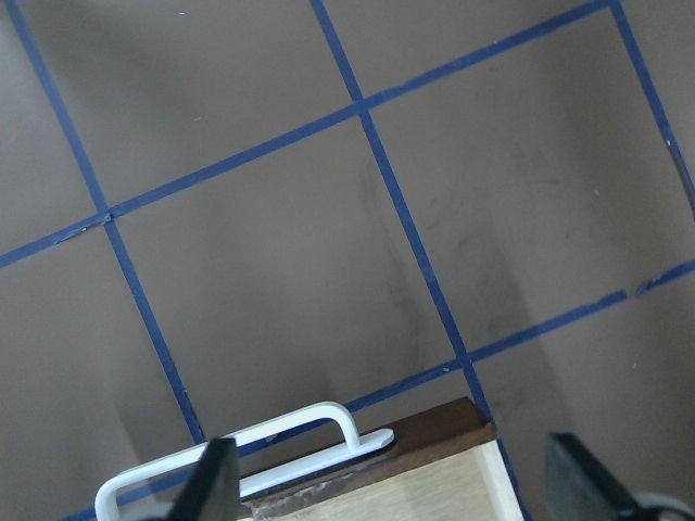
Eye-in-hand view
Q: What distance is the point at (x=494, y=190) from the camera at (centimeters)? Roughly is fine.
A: 44 centimeters.
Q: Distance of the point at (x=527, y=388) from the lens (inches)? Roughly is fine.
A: 18 inches.
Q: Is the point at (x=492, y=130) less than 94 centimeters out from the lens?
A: Yes.
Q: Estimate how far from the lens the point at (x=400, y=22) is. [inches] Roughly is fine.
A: 17 inches.
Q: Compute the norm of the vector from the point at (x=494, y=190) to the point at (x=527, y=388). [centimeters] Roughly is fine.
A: 18 centimeters.
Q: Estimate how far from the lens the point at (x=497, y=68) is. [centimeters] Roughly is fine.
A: 44 centimeters.
